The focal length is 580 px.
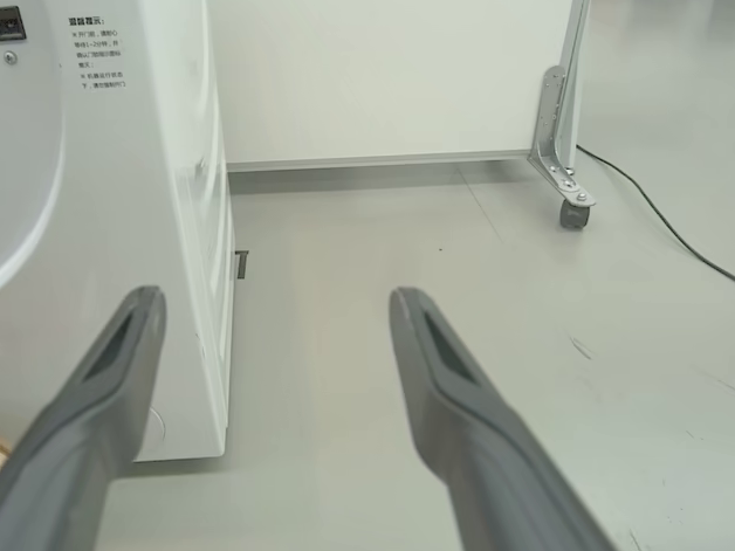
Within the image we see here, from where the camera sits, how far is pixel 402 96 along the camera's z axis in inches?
39.28

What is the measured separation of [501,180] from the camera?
1.17m

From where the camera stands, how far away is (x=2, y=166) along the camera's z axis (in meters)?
0.37

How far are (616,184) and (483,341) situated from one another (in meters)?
0.56

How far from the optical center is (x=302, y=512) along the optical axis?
54.3cm

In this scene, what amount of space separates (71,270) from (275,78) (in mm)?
627

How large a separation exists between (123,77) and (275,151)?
67.7 cm

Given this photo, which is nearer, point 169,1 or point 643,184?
point 169,1

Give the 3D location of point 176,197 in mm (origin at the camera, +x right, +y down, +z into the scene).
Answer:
(-135, -56, 393)

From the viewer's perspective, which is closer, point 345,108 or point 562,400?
point 562,400

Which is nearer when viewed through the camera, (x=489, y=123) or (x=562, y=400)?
(x=562, y=400)

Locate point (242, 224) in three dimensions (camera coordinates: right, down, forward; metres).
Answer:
(-0.225, -0.092, 1.022)

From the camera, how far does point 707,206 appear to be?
1089 mm

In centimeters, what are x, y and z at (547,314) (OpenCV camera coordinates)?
(23.5, 5.4, 82.4)

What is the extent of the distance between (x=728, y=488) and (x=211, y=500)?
19.60 inches

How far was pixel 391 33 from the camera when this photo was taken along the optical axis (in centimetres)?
93.5

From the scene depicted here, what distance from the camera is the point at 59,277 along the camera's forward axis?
1.329 ft

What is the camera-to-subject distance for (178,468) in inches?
22.42

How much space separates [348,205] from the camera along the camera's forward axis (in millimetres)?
1080

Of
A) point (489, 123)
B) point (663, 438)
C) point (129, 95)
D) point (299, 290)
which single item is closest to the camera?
point (129, 95)

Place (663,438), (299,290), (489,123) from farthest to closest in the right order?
(489,123), (299,290), (663,438)

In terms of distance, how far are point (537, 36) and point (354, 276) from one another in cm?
48.8

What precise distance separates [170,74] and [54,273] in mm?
172
